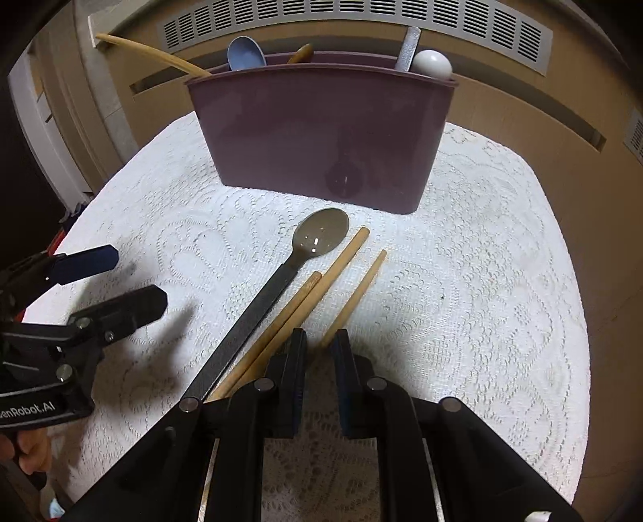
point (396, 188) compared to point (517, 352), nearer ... point (517, 352)
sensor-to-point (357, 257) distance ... 157 mm
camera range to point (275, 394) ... 73 mm
